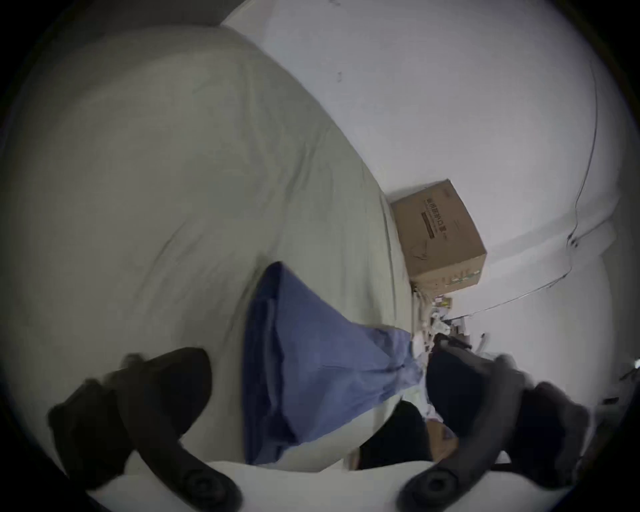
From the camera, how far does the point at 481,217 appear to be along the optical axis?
1322 millimetres

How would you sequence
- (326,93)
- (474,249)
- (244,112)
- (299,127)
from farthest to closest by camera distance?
(474,249) → (326,93) → (299,127) → (244,112)

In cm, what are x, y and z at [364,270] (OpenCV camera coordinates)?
(10.3, 3.1, 43.5)

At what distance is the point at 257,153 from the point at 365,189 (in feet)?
1.906

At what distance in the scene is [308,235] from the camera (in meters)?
0.285

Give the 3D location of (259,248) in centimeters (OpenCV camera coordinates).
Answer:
(-6.5, -0.9, 19.6)

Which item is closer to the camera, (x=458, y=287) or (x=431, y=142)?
(x=431, y=142)

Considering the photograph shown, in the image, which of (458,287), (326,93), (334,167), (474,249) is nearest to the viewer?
(334,167)

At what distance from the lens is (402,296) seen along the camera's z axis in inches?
28.50

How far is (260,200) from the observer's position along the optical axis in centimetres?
21.8

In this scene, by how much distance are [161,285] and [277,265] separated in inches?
4.47

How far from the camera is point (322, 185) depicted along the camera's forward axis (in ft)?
1.267

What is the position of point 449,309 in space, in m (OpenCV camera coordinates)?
(2.157, 0.871, 2.612)

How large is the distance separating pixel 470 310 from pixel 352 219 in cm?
341.9

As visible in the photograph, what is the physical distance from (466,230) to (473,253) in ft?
0.494

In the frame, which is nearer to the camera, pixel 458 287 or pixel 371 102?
pixel 371 102

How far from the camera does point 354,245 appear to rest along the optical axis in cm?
42.7

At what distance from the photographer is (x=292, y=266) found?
0.233 m

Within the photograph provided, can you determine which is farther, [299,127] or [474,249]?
[474,249]

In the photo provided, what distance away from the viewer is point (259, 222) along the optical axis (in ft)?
0.681

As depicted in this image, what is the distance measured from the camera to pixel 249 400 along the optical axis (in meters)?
0.122

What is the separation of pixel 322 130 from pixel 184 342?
0.671 m

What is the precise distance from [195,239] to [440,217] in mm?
1256
